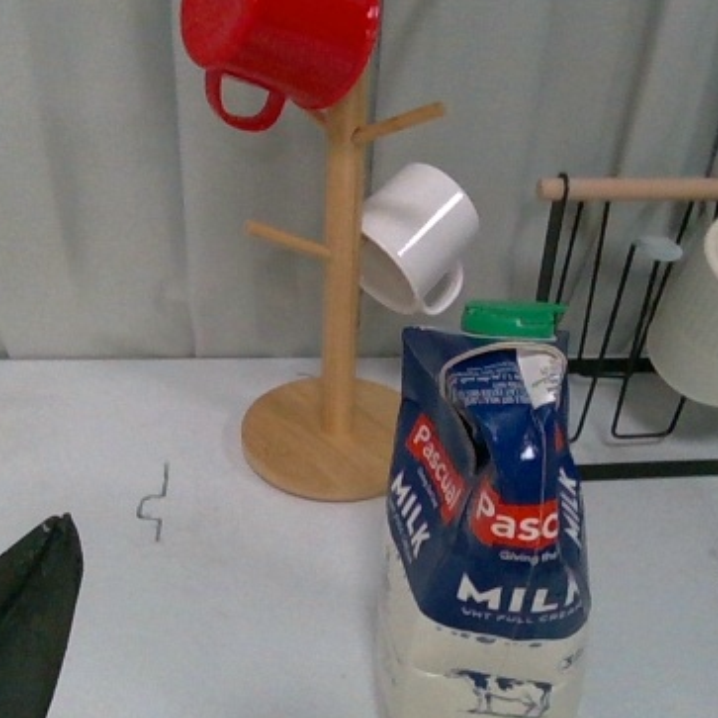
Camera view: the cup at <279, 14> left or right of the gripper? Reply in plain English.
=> Left, that's it.
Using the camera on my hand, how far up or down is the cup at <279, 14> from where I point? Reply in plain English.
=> Jog 2.8 cm up.
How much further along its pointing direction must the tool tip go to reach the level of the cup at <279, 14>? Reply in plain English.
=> 28.9 cm ahead.
